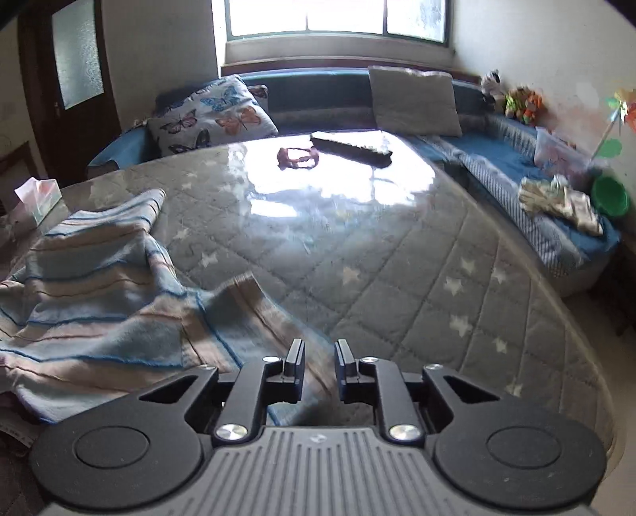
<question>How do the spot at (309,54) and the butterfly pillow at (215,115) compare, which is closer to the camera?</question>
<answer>The butterfly pillow at (215,115)</answer>
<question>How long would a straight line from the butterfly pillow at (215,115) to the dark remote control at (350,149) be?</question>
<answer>3.9 feet</answer>
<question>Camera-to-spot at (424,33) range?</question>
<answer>6.5 feet</answer>
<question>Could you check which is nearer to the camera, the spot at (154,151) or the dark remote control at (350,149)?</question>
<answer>The dark remote control at (350,149)</answer>
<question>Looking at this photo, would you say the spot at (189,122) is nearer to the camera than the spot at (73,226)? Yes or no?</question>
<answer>No</answer>
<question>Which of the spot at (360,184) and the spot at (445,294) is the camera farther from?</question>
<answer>The spot at (360,184)</answer>
